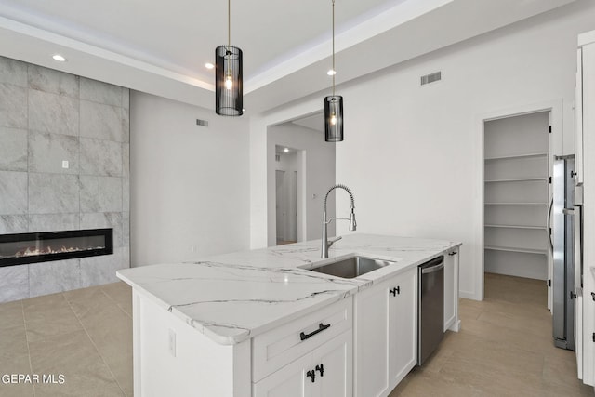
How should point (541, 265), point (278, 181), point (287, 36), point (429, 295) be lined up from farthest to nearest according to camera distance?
point (278, 181) → point (541, 265) → point (287, 36) → point (429, 295)

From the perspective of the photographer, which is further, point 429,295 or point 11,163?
point 11,163

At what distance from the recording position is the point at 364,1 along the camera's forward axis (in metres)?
2.96

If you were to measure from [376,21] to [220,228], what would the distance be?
187 inches

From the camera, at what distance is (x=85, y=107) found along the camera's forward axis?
428cm

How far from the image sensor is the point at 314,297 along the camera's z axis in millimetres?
1219

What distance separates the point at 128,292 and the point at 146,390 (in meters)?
2.95

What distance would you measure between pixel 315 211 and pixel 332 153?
1.80 metres

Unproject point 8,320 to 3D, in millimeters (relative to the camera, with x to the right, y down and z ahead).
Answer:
(-3031, 1279, 3051)

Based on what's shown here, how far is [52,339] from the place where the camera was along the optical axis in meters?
2.63

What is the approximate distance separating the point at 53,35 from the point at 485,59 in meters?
5.11

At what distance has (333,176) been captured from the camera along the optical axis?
848 cm

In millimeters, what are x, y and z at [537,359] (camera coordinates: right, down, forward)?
(1892, 1266, 2287)

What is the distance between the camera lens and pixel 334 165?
8484 mm

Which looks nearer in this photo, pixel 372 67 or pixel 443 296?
pixel 443 296

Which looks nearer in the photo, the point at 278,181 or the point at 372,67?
the point at 372,67

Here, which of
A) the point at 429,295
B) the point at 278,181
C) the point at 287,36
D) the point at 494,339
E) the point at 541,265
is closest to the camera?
the point at 429,295

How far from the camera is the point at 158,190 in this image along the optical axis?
5.30 metres

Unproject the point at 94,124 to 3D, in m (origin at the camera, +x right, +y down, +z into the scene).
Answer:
(-3.05, -1.12, 4.36)

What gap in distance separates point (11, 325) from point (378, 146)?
4.96m

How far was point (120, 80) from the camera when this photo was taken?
4.29 metres

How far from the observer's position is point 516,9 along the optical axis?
276 centimetres

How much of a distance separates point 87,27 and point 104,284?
137 inches
